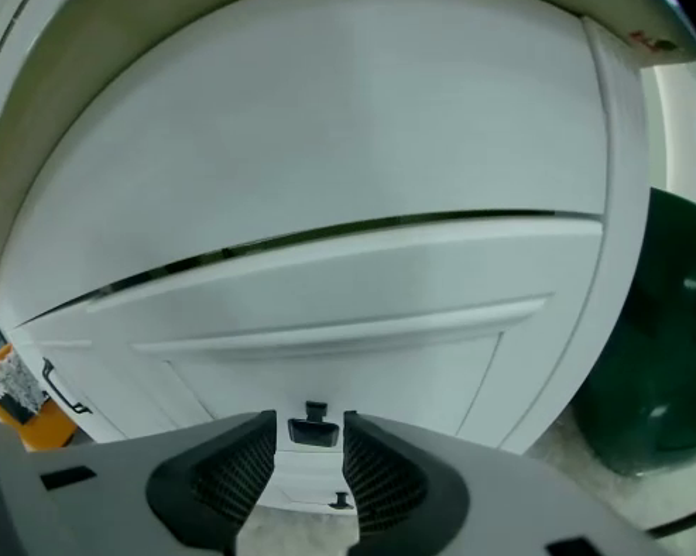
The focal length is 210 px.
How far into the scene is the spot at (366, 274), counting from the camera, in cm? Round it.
8
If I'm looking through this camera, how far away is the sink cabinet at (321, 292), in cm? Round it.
8
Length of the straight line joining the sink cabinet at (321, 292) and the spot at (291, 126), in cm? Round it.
6
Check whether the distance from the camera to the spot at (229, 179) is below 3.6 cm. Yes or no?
no
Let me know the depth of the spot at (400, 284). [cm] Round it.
8
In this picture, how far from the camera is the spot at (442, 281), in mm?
82
